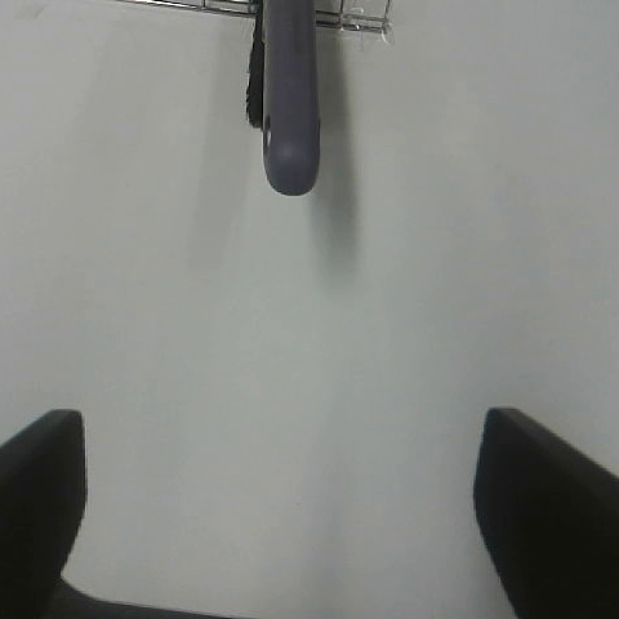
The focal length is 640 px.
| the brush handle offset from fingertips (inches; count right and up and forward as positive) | [0.4, 2.2, 9.4] |
